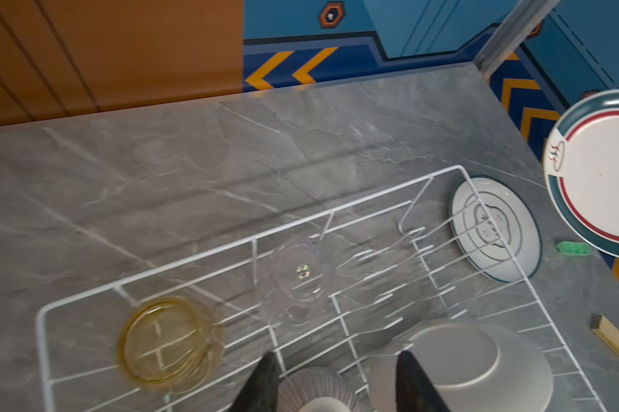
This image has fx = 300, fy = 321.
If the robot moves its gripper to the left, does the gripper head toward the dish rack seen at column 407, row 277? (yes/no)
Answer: No.
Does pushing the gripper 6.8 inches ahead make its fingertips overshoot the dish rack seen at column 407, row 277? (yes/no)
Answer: No.
